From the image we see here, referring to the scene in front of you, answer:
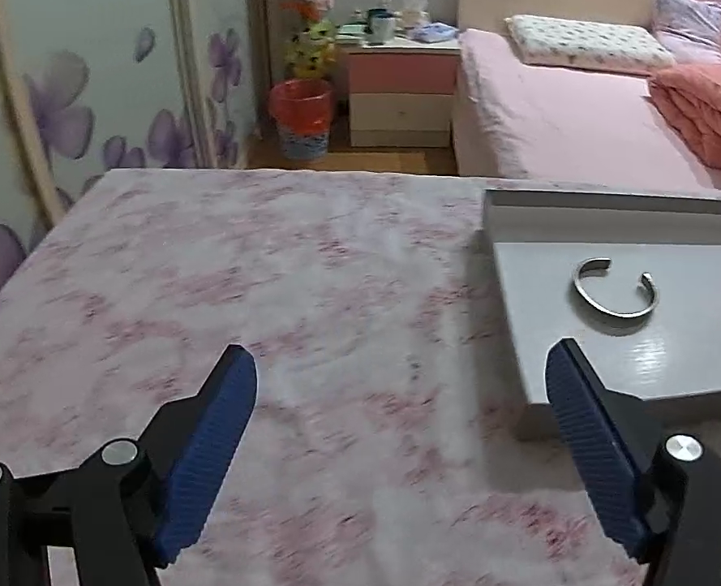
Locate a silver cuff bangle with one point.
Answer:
[615,295]

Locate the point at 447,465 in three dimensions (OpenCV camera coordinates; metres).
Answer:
(0.044, 0.092, 0.251)

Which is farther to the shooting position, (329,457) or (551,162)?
(551,162)

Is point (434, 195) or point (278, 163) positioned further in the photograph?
point (278, 163)

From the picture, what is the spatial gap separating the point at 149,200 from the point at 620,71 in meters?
1.814

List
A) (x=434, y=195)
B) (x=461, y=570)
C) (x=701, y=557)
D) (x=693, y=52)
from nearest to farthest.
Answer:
(x=701, y=557) → (x=461, y=570) → (x=434, y=195) → (x=693, y=52)

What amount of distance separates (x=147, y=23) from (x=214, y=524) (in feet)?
4.336

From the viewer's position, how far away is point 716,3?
5.345ft

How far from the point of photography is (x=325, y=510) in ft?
0.771

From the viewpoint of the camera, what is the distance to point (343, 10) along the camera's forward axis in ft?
6.567

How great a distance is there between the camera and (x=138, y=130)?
119.2 centimetres

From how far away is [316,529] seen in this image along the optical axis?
0.226 meters

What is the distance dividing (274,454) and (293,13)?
2101 millimetres

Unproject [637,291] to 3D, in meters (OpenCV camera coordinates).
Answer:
(0.206, 0.004, 0.335)

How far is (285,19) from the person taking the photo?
195.0 cm

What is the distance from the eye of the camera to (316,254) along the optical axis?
38.7cm

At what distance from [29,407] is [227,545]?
0.166 m

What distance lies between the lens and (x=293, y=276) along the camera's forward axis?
368mm
